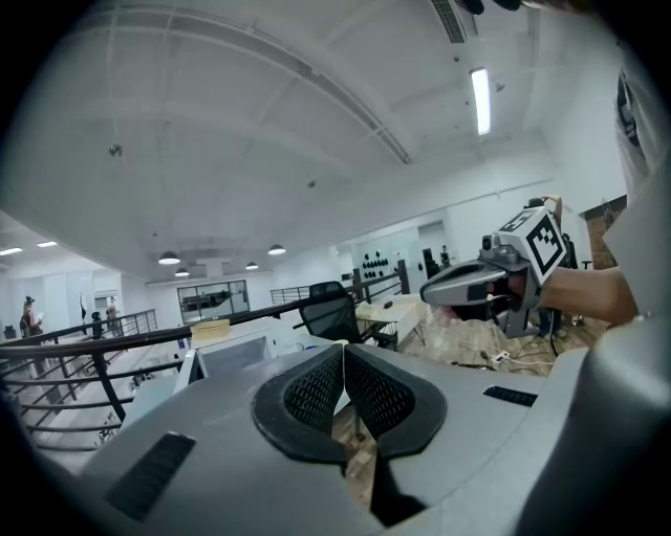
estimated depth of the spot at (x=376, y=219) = 3.651 metres
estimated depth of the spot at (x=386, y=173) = 3.372 metres
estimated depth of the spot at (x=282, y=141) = 2.199 metres
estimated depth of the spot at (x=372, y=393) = 0.071 metres
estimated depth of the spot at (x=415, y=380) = 0.054 metres
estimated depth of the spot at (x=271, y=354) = 0.647 metres
